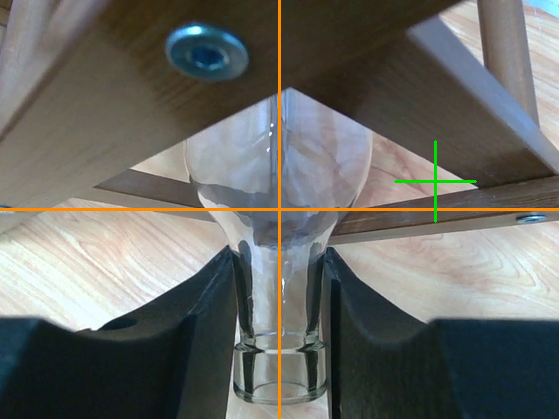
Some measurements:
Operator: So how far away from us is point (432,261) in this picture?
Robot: 0.185 m
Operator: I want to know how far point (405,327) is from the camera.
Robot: 0.071 m
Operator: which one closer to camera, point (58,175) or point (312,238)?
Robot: point (58,175)
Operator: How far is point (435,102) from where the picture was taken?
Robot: 0.066 m
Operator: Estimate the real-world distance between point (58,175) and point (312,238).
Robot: 0.072 m
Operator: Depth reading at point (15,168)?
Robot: 0.089 m
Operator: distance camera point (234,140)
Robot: 0.119 m
